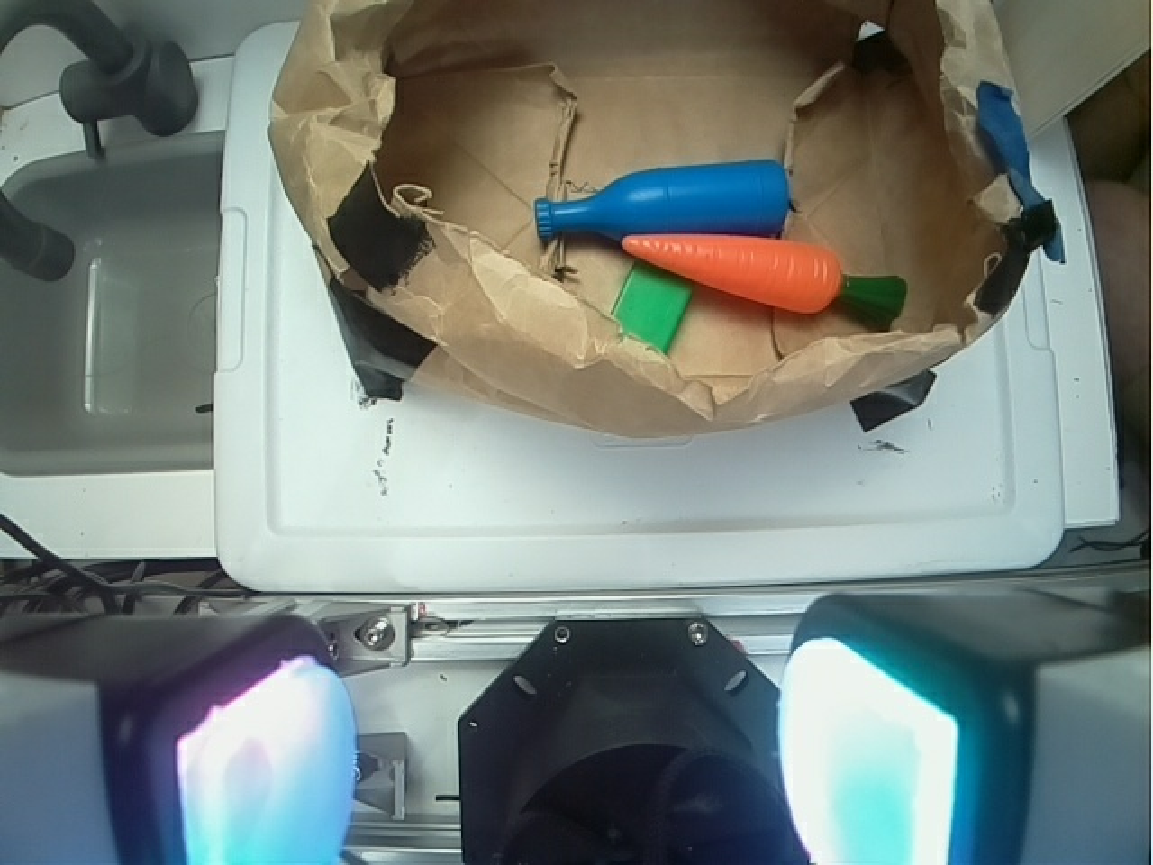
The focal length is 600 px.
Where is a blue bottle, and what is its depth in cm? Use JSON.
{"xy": [730, 197], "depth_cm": 25.5}
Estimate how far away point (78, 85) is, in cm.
28.1
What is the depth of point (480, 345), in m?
0.171
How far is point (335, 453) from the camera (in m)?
0.286
